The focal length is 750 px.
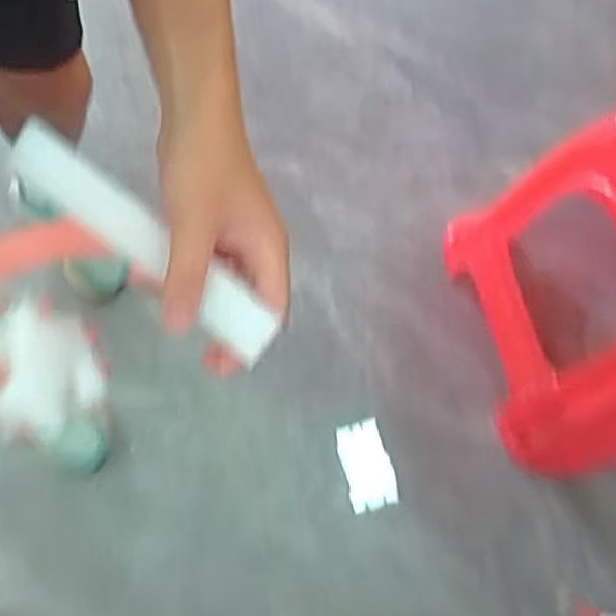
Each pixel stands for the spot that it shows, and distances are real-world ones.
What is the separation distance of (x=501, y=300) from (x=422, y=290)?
16.3 cm

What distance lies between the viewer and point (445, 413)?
1.169m

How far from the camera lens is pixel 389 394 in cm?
117.2

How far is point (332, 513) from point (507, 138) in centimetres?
69.5

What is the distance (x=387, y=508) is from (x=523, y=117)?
0.704 m

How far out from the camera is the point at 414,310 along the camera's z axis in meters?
1.221

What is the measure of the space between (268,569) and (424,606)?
21.2cm

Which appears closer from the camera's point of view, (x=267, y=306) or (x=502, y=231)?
(x=267, y=306)

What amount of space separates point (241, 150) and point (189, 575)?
32.04 inches

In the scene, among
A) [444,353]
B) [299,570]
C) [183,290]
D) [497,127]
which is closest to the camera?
[183,290]

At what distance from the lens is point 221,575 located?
42.03 inches

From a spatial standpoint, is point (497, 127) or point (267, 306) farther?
point (497, 127)

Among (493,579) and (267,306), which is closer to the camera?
(267,306)

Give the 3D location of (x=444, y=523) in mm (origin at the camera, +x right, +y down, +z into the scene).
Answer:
(176, 290, 1136)

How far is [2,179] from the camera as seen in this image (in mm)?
1182

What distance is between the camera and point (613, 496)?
1166mm

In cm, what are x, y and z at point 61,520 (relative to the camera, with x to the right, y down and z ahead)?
(-34.8, 29.5, 105.0)

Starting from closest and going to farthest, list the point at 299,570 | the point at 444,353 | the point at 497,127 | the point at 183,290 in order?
1. the point at 183,290
2. the point at 299,570
3. the point at 444,353
4. the point at 497,127

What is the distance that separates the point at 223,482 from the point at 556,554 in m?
0.455

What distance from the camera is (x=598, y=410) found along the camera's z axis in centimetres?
101.9

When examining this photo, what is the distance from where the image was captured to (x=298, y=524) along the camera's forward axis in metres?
1.097

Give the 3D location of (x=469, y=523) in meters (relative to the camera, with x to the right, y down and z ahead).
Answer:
(0.210, 0.289, 1.142)

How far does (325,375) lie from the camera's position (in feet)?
3.832
